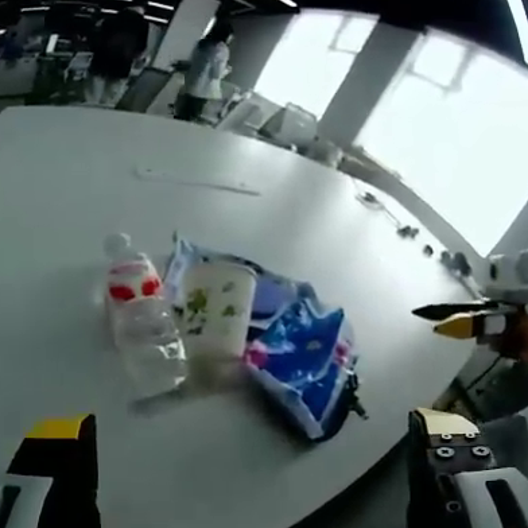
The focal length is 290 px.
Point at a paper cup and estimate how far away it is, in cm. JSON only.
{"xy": [218, 290], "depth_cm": 24.8}
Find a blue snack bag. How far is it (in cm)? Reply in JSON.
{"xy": [302, 357], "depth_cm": 27.2}
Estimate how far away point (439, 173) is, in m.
1.92
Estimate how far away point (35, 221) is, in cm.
29.8
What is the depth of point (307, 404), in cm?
23.8
